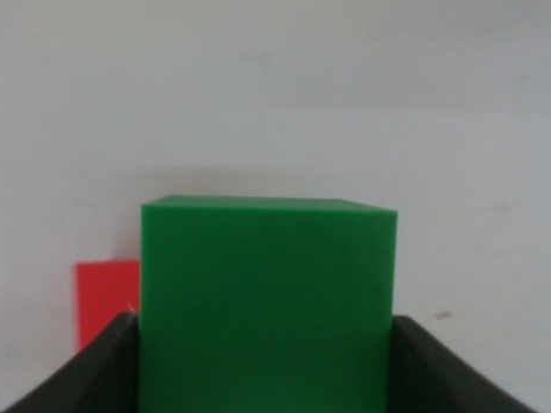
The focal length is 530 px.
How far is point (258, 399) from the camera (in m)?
0.11
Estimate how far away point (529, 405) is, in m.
0.27
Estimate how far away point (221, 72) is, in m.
0.28
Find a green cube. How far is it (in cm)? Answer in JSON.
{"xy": [267, 270], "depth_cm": 10.8}
